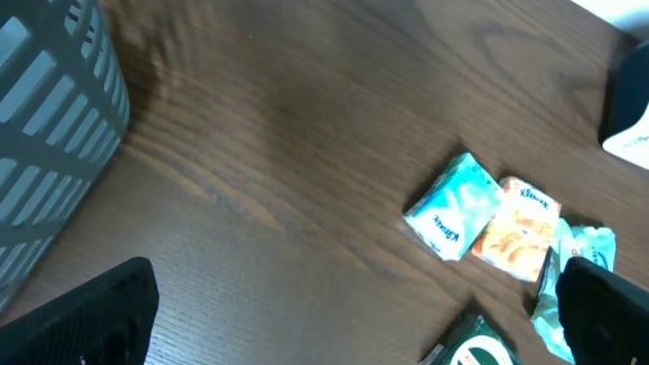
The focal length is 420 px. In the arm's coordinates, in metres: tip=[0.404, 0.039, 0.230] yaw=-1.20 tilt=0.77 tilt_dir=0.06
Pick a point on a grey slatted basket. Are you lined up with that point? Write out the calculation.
Grey slatted basket: pixel (35, 107)
Spot straight below the gripper: (262, 258)
Error right in the picture ≈ -0.105 m
Error up in the picture ≈ 0.060 m
Picture right, in the arm's axes = (cos(yaw), sin(yaw)) = (cos(-1.20), sin(-1.20)) = (0.362, -0.932)
Picture up, in the arm's axes = (-sin(yaw), cos(yaw)) = (0.932, 0.362)
Move = error right * picture right + error up * picture up = -0.105 * (0.362, -0.932) + 0.060 * (0.932, 0.362) = (0.018, 0.120) m
Target = tip + move = (0.404, 0.039) + (0.018, 0.120) = (0.422, 0.159) m
Distance to move = sqrt(0.018^2 + 0.120^2) = 0.121 m
Lined up (within 0.02 m)? 0.121 >= 0.02, so no
